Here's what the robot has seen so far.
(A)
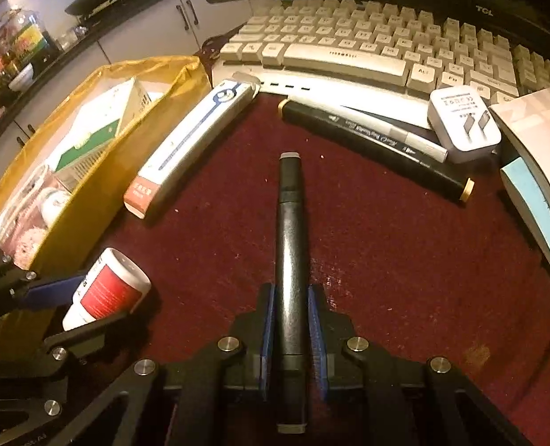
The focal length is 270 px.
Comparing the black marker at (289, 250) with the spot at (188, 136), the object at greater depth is the spot at (188, 136).
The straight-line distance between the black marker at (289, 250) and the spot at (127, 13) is 107.2 cm.
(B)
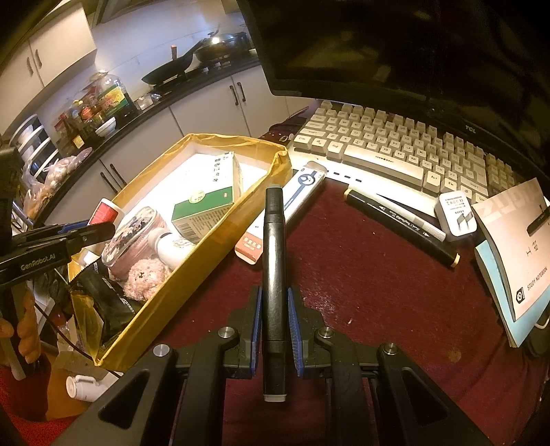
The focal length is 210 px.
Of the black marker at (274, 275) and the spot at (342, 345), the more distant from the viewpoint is the black marker at (274, 275).
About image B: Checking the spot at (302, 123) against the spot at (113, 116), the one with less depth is the spot at (302, 123).
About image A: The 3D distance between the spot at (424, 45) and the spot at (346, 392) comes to 25.6 cm.
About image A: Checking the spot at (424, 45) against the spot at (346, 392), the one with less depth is the spot at (346, 392).
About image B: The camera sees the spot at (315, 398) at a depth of 12.4 cm.
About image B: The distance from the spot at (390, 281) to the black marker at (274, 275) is 11.6 cm.
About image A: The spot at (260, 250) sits 15.0 cm from the camera.
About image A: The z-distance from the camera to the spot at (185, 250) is 15.9 cm.
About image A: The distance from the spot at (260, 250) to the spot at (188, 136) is 10.1 cm.
